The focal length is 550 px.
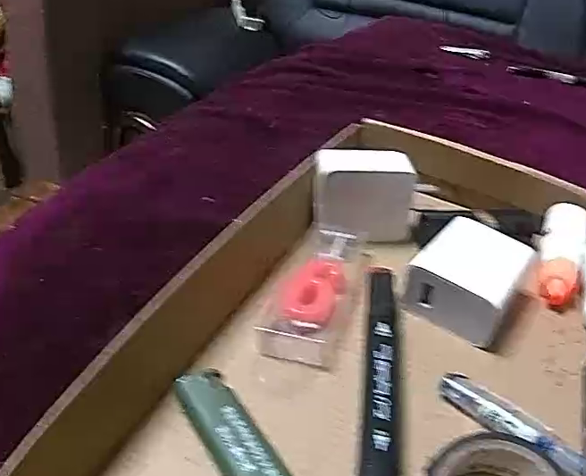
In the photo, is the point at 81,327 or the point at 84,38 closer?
the point at 81,327

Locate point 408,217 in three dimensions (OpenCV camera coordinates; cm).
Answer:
(6.1, -1.2, 28.7)

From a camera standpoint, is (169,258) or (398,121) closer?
(169,258)

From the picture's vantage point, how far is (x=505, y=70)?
596mm

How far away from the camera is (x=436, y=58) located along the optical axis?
1.954 ft

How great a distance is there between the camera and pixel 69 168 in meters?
1.376

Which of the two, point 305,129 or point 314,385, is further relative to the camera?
point 305,129

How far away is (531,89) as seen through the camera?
551mm

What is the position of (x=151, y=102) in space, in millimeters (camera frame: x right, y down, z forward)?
(-351, -350, 1327)

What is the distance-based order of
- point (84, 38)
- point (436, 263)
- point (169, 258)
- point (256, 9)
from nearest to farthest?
point (436, 263) → point (169, 258) → point (84, 38) → point (256, 9)

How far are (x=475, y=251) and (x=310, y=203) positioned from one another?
0.092 metres

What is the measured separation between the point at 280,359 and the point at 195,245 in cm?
9.1

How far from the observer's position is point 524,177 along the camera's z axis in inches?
12.04

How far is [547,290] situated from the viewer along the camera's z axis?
25.8cm

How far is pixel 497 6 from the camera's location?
4.474ft

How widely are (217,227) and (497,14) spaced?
4.534ft

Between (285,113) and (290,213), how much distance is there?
0.564ft

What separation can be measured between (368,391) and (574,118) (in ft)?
1.425

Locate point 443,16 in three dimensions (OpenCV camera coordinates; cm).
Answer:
(41.8, -64.2, 143.2)

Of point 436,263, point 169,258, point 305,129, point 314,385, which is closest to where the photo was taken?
point 314,385

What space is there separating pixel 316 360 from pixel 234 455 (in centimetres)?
6.4

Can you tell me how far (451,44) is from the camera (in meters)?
0.666

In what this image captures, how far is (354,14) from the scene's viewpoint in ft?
4.976
